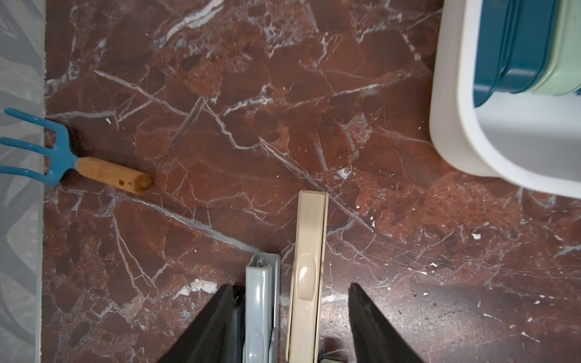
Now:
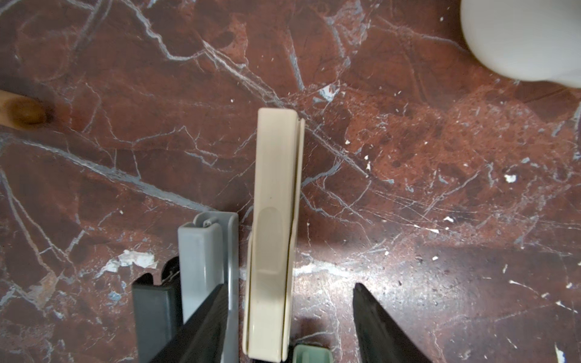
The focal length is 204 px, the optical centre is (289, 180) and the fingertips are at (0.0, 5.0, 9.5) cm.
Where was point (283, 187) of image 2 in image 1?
[316, 243]
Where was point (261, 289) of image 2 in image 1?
[300, 313]
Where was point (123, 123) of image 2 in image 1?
[201, 189]
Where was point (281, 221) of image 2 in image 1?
[315, 265]
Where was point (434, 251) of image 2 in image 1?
[424, 288]
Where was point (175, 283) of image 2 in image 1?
[240, 306]
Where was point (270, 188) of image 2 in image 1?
[308, 243]
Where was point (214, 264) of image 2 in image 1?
[268, 294]
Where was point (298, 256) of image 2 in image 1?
[323, 288]
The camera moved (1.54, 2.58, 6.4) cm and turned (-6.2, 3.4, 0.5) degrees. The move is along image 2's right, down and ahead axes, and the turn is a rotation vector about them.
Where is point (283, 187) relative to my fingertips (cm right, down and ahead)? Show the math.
Same point in image 1: (316, 243)
Lens distortion: small, but non-square pixels can throw off triangulation
Estimated depth ≈ 10.5 cm
Right of the camera = (x - centre x) × depth / focal length = (283 - 289) × 10.5 / 204 = -0.3 cm
Down from the camera = (y - centre y) × depth / focal length = (187 - 180) × 10.5 / 204 = 0.4 cm
Offset = (right, down, depth) - fingertips = (-0.3, 0.4, 10.5) - (0.0, 5.0, 9.5) = (-0.3, -4.6, 1.0) cm
If I closed now, would that point be between the fingertips? no
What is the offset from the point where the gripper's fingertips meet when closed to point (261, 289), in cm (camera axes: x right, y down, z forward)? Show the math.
Same point in image 1: (300, 313)
Lens distortion: small
Without the rotation = (300, 313) rotated by (6.2, -3.4, -0.5) degrees = (289, 283)
Shift in x = 289 - 261 = 28 px
Pixels from centre = 289 - 289 = 0 px
Depth = (focal length × move right - pixels from centre × move ahead) / shift = (204 × 1.54 - 0 × 6.4) / 28 = (314.16 - 0) / 28 = 314.16 / 28 = 11.2 cm
Right of the camera ≈ -1.5 cm
Down from the camera ≈ 5.7 cm
Offset = (right, down, depth) - fingertips = (-1.5, 5.7, 11.2) - (0.0, 5.0, 9.5) = (-1.5, 0.7, 1.7) cm
If I closed now, would that point be between the fingertips? maybe
